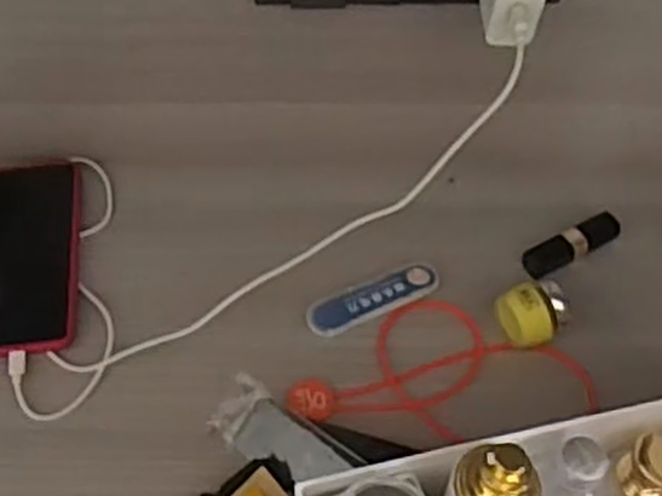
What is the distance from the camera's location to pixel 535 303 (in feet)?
1.946

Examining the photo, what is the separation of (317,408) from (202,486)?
3.50 inches

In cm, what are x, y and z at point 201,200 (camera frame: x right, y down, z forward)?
(-10.1, -3.7, 69.1)

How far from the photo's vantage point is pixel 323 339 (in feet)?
2.016

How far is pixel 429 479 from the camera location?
1.519 feet

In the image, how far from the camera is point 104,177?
27.22 inches

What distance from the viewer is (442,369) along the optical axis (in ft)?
1.991

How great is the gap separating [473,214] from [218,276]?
0.196 metres

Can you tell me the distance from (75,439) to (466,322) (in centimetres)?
27.7

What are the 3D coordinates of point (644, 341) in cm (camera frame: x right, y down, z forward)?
(21.8, 6.5, 62.9)

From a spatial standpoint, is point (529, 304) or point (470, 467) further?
point (529, 304)

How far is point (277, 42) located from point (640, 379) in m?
0.350

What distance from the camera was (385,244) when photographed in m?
0.652

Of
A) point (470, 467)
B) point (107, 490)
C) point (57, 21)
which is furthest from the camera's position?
point (57, 21)

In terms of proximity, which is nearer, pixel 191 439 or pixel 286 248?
pixel 191 439

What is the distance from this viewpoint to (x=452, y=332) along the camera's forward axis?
62.3cm

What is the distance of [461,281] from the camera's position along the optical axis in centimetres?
64.2

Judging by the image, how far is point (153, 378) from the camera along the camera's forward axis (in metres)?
0.593

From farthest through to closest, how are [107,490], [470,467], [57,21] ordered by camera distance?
[57,21], [107,490], [470,467]

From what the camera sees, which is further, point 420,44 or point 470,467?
point 420,44

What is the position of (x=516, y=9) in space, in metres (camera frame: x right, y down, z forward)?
(0.106, -0.137, 0.513)

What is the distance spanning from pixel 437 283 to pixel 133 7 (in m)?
0.291

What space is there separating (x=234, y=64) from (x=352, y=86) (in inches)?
3.55
